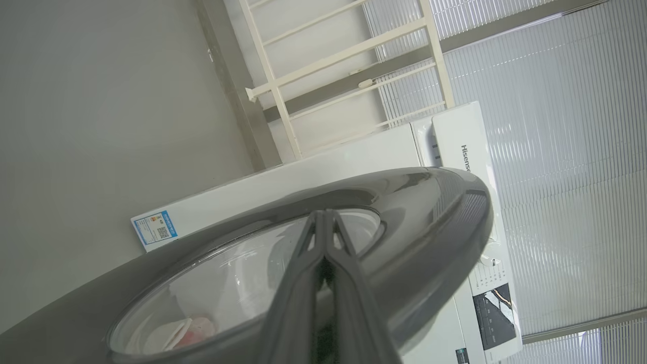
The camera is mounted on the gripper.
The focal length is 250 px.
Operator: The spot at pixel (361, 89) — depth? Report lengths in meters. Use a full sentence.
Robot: The spot at pixel (361, 89) is at a depth of 1.093 m.
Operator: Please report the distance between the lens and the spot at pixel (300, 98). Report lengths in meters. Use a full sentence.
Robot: The spot at pixel (300, 98) is at a depth of 1.185 m.
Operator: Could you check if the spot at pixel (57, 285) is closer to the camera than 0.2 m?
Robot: no
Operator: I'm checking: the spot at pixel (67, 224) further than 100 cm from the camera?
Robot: no
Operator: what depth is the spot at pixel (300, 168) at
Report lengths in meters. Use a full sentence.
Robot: The estimated depth of the spot at pixel (300, 168) from the camera is 0.471 m.
